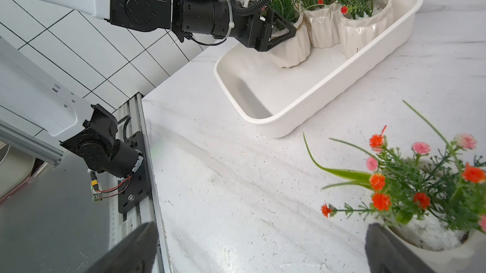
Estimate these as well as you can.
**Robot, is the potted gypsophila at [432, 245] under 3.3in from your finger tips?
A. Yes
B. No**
B.

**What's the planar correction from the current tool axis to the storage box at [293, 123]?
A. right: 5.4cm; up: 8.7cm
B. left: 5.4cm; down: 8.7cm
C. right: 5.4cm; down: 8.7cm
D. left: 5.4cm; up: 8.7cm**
C.

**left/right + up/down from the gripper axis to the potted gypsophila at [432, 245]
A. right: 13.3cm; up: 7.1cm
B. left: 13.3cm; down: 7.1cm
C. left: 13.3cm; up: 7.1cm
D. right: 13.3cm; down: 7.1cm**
D.

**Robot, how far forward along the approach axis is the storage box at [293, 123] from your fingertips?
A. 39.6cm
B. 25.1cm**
B.

